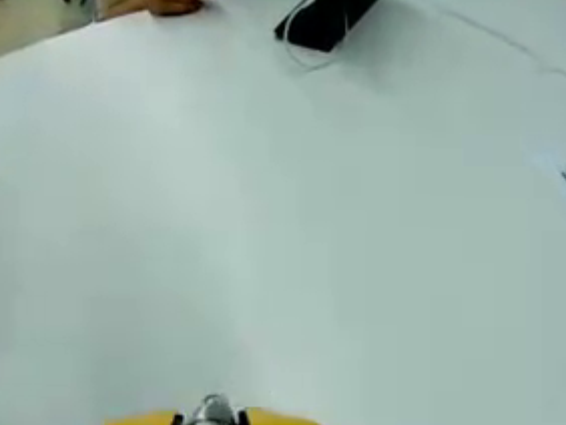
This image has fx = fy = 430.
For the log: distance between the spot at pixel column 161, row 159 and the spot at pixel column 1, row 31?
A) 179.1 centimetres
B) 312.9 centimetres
B
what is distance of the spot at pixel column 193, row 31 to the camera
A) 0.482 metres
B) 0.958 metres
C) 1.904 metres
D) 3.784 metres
A
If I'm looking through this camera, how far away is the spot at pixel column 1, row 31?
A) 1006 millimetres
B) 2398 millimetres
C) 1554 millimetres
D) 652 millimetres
B
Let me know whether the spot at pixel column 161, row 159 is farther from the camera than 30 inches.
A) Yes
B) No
B
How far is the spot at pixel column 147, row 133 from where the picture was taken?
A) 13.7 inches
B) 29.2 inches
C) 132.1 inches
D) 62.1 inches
A
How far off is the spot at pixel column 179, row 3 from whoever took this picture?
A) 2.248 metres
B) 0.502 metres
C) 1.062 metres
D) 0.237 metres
B
